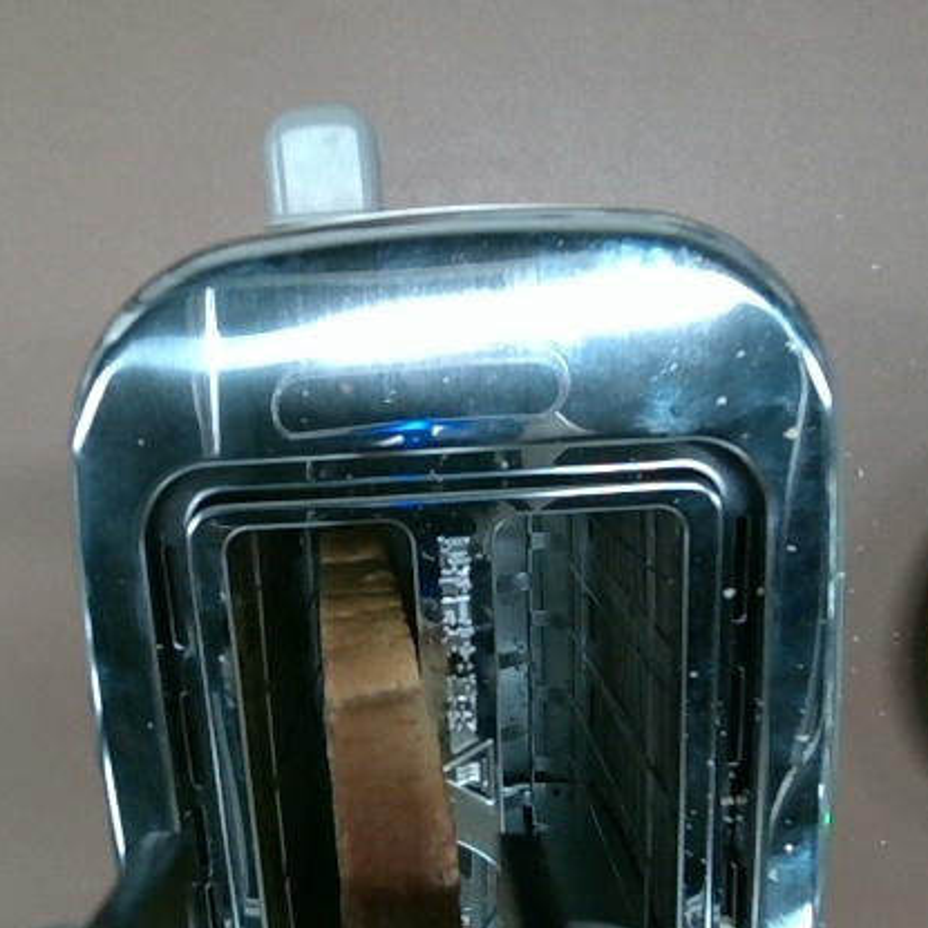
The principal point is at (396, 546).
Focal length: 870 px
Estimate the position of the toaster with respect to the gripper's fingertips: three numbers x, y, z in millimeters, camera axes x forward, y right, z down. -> (-10, 41, -88)
